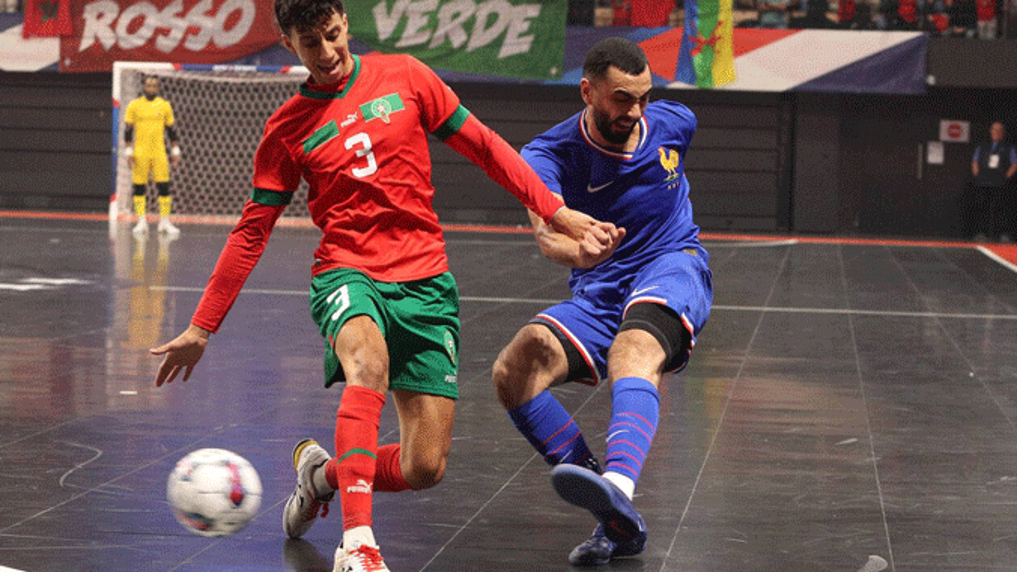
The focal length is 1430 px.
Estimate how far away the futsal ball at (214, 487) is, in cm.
468.0
